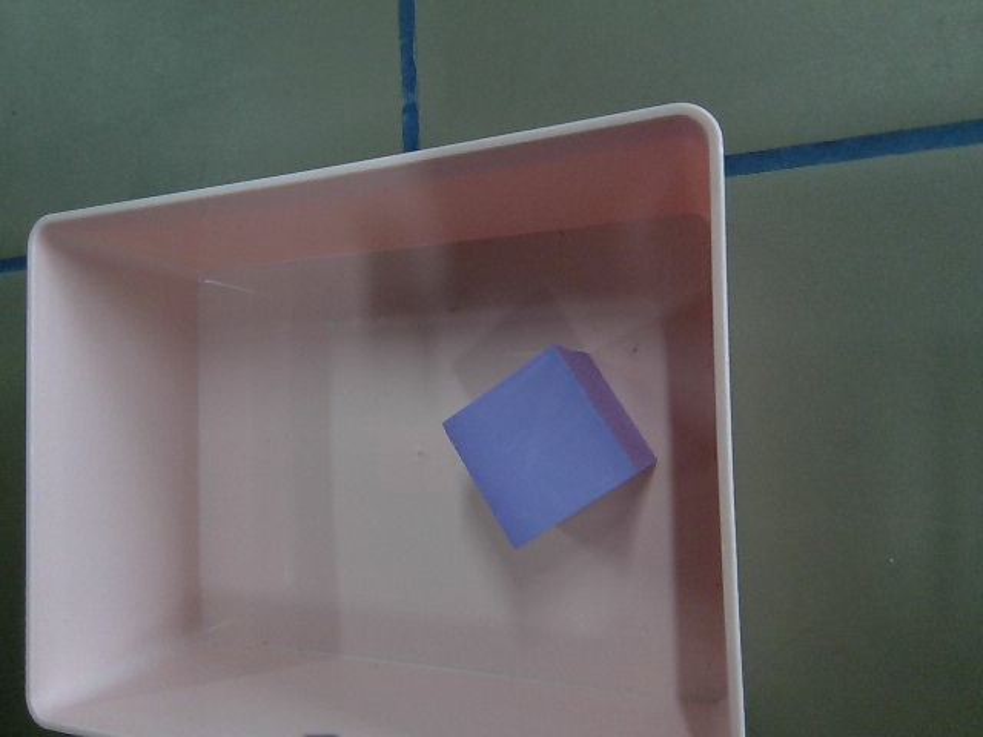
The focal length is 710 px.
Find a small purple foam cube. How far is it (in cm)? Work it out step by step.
Pixel: (547, 441)
Edge pixels: (507, 377), (586, 504)
Size in pixels = sqrt((586 - 507)^2 + (504 - 377)^2) = 150 px
True size: about 6.0 cm
Distance = focal length * true size / size in pixels = 710 * 6.0 / 150 = 28.4 cm
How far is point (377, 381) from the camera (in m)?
0.39
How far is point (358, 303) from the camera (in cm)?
39.2
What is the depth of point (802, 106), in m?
0.32
